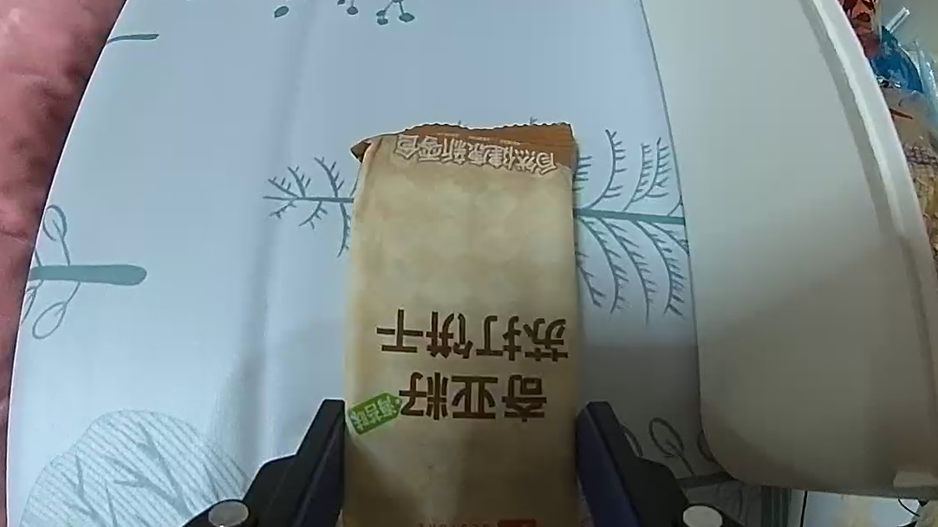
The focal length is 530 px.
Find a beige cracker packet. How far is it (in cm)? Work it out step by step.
Location: (463, 341)
Endpoints: (345, 367), (576, 358)
Size in the image = sqrt((576 - 345)^2 + (367 - 358)^2) = 231 px
Real size ≈ 5.4 cm
Depth = focal length * real size / size in the image = 530 * 5.4 / 231 = 12.4 cm
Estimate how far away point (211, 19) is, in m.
0.160
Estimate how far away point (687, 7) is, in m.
0.149
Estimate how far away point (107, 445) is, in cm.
11.4
